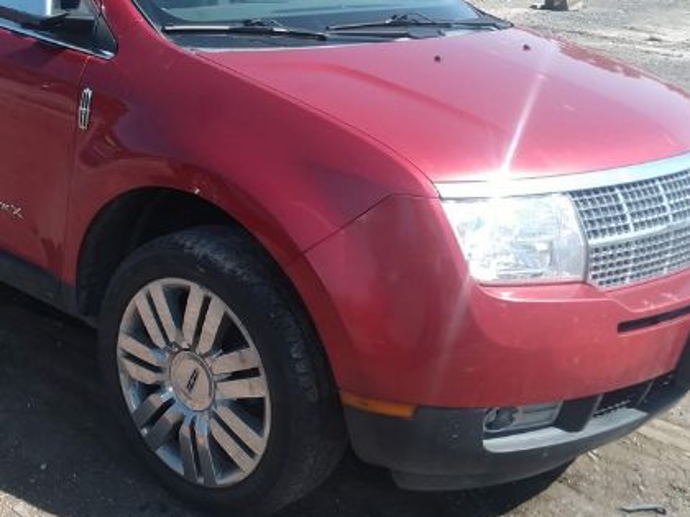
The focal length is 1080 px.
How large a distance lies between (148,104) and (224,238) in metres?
0.46

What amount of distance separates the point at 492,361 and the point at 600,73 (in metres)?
1.38

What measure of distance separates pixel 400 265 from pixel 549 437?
2.16 feet

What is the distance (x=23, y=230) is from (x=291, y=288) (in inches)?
45.9

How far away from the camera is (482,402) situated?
2.77 meters

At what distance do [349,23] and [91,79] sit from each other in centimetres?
94

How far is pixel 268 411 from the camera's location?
2.92m

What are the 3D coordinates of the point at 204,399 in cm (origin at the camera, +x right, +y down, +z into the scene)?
(-41, 41, 311)

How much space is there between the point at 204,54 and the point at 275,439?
1.12 metres

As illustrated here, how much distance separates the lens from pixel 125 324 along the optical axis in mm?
3248

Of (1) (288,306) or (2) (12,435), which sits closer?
(1) (288,306)

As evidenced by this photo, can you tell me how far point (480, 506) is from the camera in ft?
11.3

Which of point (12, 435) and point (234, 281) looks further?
point (12, 435)

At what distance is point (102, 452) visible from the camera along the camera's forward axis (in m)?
3.51

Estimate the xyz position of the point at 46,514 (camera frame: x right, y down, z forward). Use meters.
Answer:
(-0.88, 0.76, 3.16)

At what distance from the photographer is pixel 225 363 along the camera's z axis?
300cm

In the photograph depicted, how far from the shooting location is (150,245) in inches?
123

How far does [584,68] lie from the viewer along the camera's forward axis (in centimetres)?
369

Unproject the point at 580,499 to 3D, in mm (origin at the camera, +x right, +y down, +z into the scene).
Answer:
(728, 751, 3528)

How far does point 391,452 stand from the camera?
283 centimetres
